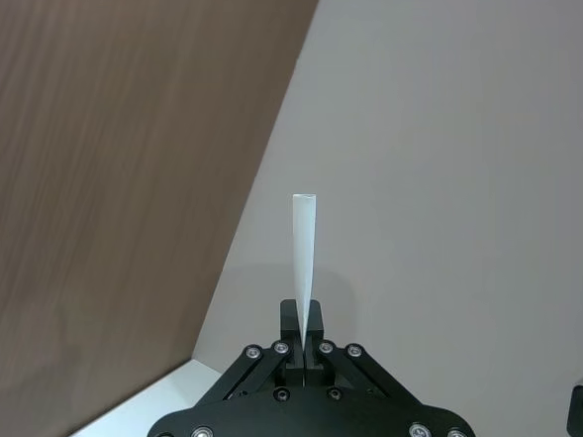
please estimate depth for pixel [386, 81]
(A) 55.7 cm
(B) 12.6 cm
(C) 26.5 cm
A
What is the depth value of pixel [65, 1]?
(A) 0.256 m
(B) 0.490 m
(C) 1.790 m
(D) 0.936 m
A
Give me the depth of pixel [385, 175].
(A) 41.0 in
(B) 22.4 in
B
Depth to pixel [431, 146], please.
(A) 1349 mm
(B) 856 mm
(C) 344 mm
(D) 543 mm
D
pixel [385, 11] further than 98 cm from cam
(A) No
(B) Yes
A
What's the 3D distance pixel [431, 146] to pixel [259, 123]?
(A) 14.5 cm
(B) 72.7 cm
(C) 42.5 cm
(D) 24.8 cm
D
